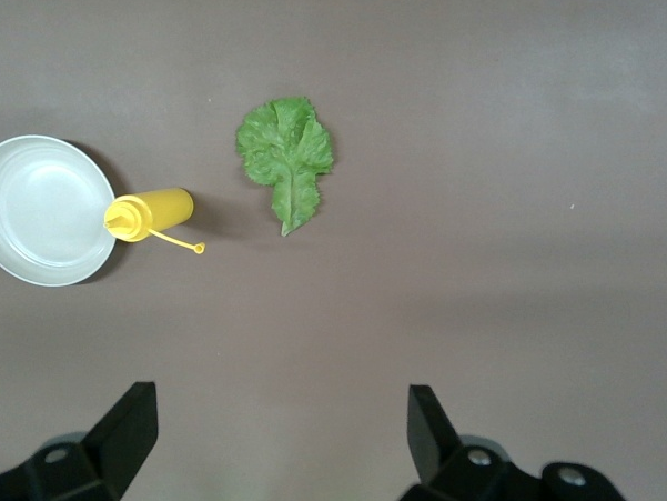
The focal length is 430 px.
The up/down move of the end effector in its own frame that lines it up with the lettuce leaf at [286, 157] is 12 cm up.
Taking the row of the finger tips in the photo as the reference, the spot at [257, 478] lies below it.
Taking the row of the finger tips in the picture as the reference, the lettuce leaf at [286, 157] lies above it.
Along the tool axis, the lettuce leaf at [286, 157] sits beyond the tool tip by 39 cm.
